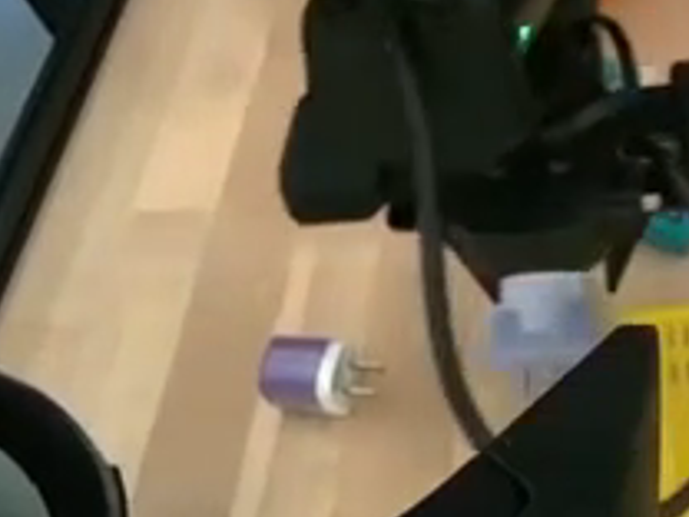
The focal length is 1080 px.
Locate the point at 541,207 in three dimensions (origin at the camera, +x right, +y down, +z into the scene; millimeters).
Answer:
(61, -16, 332)

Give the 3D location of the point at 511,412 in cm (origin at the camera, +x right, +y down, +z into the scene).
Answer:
(7.5, 6.9, 48.0)

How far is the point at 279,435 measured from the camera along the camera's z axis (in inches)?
20.11

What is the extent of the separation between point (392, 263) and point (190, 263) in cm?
10.5

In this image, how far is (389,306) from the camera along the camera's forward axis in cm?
53.1

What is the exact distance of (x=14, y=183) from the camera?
2.057 feet

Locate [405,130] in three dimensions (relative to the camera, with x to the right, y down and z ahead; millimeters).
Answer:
(18, -35, 302)

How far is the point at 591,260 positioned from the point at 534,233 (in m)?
0.028

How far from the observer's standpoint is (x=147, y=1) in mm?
709

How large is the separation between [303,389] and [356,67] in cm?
22.5

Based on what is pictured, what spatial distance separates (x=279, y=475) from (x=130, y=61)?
0.295 metres

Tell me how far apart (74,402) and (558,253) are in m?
0.288

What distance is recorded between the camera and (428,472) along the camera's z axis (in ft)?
1.568

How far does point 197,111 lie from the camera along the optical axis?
2.104 ft

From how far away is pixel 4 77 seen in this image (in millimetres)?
2079

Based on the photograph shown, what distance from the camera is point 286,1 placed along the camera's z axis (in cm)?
67.7

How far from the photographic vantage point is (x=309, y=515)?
48.5 centimetres

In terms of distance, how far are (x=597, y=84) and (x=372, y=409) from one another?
0.205 metres
